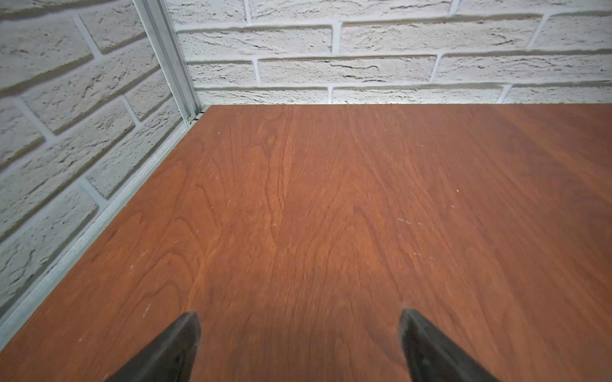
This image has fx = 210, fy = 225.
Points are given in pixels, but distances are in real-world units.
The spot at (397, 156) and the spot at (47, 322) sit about 381 mm from each other.
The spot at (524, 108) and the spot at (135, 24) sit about 650 mm from each other.
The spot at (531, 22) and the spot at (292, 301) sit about 514 mm from each other.
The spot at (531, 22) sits 330 mm from the camera.
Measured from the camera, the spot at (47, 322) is 169 mm away.
